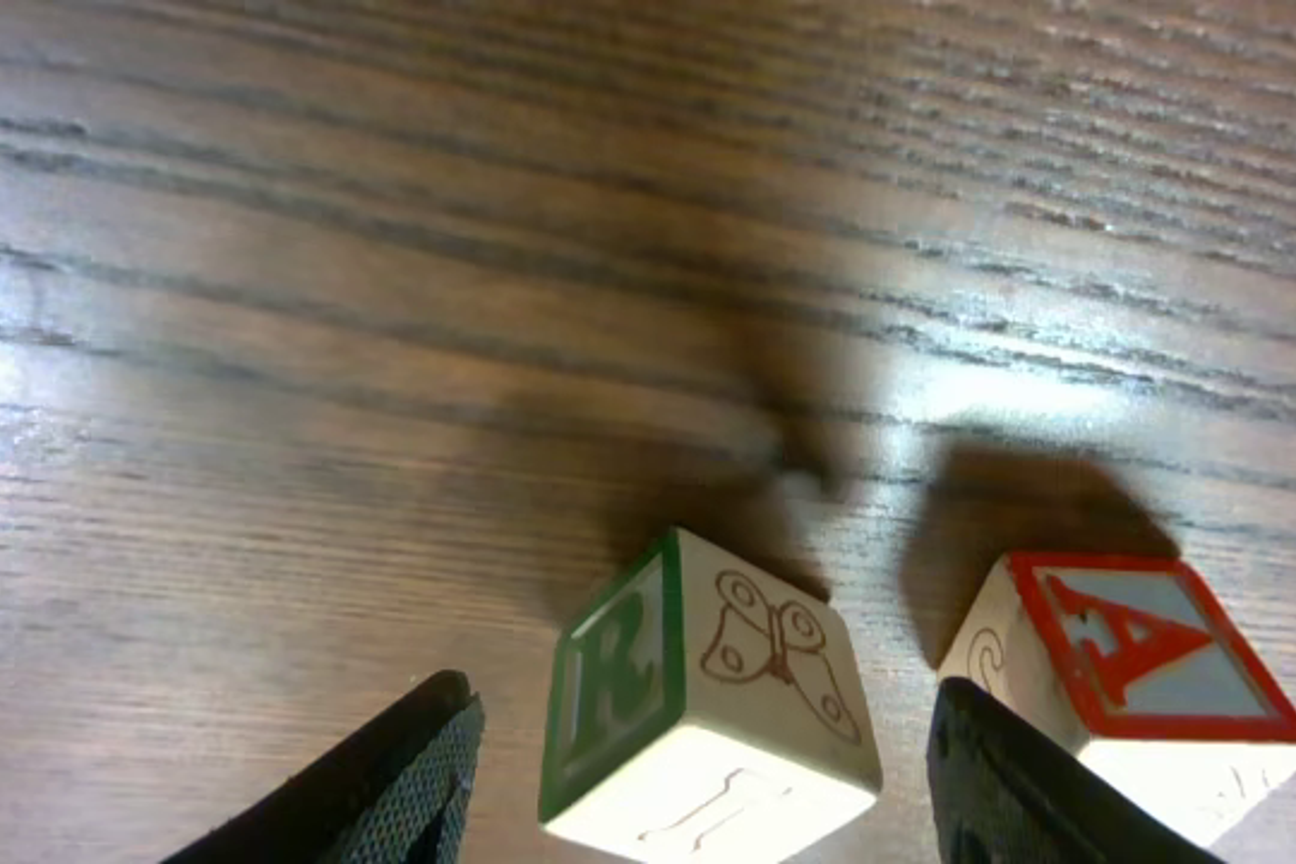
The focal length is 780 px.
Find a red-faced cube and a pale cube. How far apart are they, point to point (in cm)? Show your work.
Red-faced cube: at (1102, 644), depth ≈ 9.6 cm
Pale cube: at (714, 764), depth ≈ 8.5 cm
Offset across the image ≈ 4.9 cm
Depth offset = 9.6 - 8.5 = 1.1 cm
Distance = √(offset across the image² + depth offset²) = √(4.9² + 1.1²) = 5.0 cm
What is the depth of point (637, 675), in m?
0.092
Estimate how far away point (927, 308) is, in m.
0.087
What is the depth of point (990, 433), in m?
0.098
